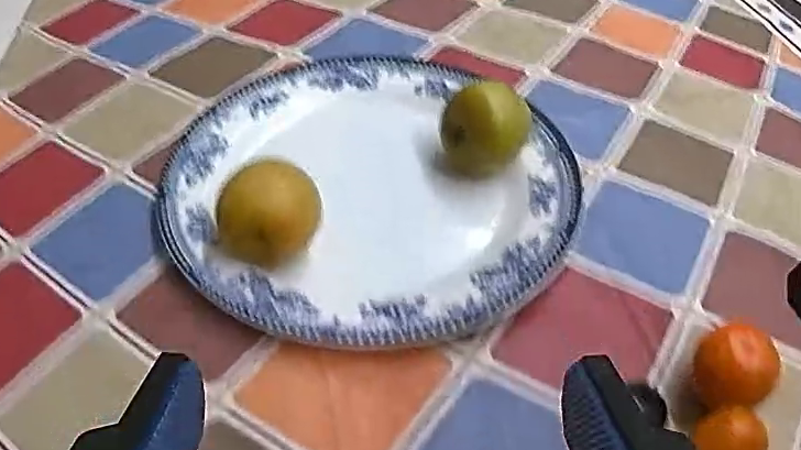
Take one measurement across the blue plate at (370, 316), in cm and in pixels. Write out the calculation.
Real size ≈ 21.8 cm
Opposite edges: (154, 202), (582, 202)
Size in pixels = 582 - 154 = 428 px
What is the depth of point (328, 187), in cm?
35.8
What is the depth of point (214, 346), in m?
0.29
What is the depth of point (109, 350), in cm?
28.2
